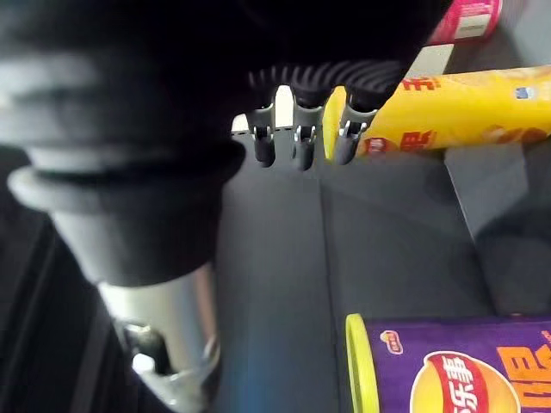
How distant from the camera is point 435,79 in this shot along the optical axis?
0.24 metres

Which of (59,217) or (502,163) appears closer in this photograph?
(59,217)

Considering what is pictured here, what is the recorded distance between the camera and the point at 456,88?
9.09 inches

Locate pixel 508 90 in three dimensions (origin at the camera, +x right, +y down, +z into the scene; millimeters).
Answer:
(210, -110, 225)

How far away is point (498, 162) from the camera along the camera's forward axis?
0.34 metres

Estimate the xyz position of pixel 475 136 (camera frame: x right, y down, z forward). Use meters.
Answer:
(0.192, -0.074, 0.242)

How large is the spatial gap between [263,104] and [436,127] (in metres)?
0.20

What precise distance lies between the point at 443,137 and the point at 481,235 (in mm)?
236

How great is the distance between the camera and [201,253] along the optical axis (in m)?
0.06

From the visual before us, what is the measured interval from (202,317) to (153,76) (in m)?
0.06

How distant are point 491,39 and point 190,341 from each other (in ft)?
1.57

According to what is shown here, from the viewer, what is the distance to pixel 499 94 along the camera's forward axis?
0.23 metres

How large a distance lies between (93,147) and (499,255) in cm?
47.0

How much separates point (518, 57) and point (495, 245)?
23.8 centimetres

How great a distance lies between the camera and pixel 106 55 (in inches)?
1.44

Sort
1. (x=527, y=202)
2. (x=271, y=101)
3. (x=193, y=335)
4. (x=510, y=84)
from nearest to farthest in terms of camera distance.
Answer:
(x=193, y=335) → (x=271, y=101) → (x=510, y=84) → (x=527, y=202)

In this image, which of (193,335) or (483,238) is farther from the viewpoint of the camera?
(483,238)

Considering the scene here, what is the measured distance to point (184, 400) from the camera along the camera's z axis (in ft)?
0.26

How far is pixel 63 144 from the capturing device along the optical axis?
4.3 centimetres

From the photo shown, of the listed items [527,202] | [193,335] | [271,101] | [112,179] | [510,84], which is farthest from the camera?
[527,202]

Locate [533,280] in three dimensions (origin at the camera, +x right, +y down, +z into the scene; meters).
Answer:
(0.316, 0.078, 0.306)

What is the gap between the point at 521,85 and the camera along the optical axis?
0.737ft

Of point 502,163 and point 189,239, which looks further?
point 502,163
